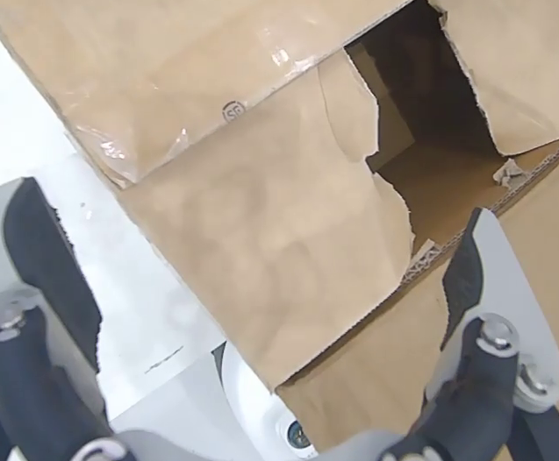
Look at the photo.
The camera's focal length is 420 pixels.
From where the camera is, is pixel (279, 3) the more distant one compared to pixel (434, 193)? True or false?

False.

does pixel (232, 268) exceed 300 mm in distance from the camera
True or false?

False.

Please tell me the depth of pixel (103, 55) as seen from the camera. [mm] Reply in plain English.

Measured from the camera, pixel (103, 55) is 159 mm away.

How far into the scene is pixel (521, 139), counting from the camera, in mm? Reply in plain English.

The distance between the camera and pixel (521, 139) comes out to 224 mm.

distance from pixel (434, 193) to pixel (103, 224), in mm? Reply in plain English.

The segment joining pixel (434, 193) and pixel (103, 224) has a length of 245 mm.

